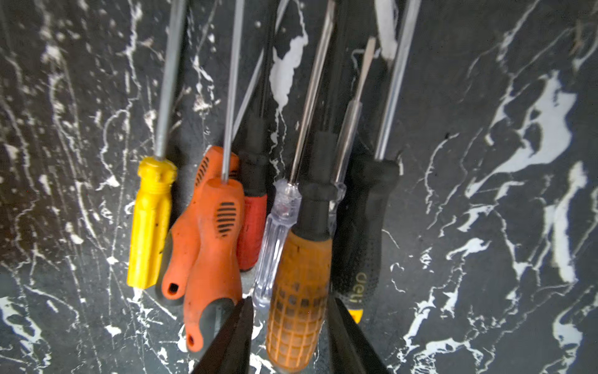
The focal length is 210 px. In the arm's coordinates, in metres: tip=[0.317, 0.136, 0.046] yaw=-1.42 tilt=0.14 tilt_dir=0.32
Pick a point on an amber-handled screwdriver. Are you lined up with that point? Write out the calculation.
Amber-handled screwdriver: pixel (301, 291)
Going straight down, the gripper lands at: (292, 309)
Offset right in the image ≈ 0.004 m
Offset up in the image ≈ 0.012 m
Image right, in the arm's axes = (cos(yaw), sin(yaw)) = (cos(-1.42), sin(-1.42)) = (0.150, -0.989)
Image up, in the arm's axes = (-sin(yaw), cos(yaw)) = (0.989, 0.150)
Move = offset right × image right + offset up × image up = 0.004 × (0.150, -0.989) + 0.012 × (0.989, 0.150) = (0.012, -0.002) m
Goal = tip + move = (0.317, 0.136) + (0.012, -0.002) = (0.329, 0.134) m
Length of the move = √(0.012² + (-0.002)²) = 0.012 m
Lined up (within 0.02 m)? 0.012 < 0.02, so yes
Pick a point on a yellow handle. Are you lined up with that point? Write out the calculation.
Yellow handle: pixel (150, 223)
Going straight down, the gripper lands at: (292, 309)
Offset right in the image ≈ -0.071 m
Offset up in the image ≈ 0.029 m
Image right, in the arm's axes = (cos(yaw), sin(yaw)) = (cos(-1.42), sin(-1.42)) = (0.150, -0.989)
Image up, in the arm's axes = (-sin(yaw), cos(yaw)) = (0.989, 0.150)
Move = offset right × image right + offset up × image up = -0.071 × (0.150, -0.989) + 0.029 × (0.989, 0.150) = (0.018, 0.075) m
Goal = tip + move = (0.317, 0.136) + (0.018, 0.075) = (0.335, 0.211) m
Length of the move = √(0.018² + 0.075²) = 0.077 m
Lined up (within 0.02 m)? 0.077 ≥ 0.02, so no
